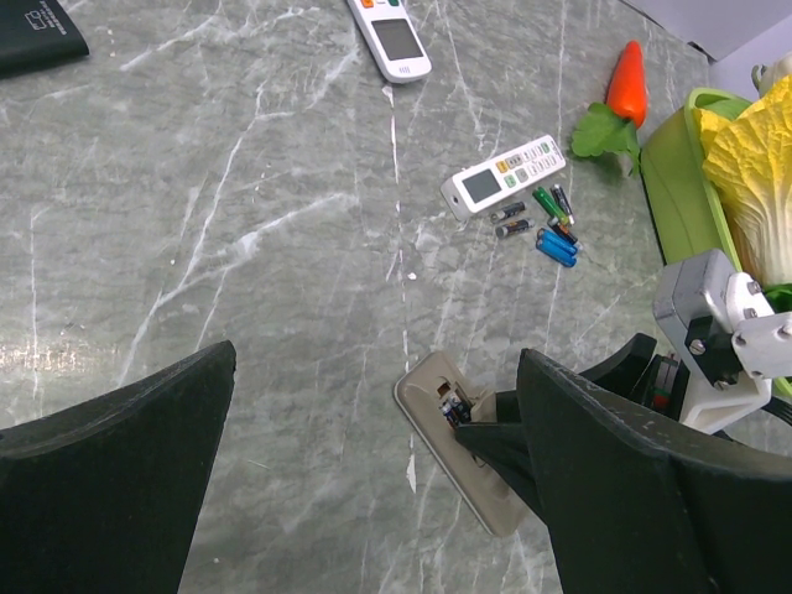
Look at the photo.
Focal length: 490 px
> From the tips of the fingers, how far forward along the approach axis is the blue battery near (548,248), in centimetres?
about 23.7 centimetres
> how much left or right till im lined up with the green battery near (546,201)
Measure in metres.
0.145 metres to the right
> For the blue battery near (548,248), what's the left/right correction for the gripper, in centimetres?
14.3 centimetres to the right
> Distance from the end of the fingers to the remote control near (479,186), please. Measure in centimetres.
about 28.2 centimetres
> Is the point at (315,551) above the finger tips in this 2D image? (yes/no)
no
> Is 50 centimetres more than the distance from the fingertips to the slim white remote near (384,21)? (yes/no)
yes
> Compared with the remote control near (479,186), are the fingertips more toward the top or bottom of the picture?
bottom
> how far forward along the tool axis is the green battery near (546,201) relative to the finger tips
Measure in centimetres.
about 28.2 centimetres
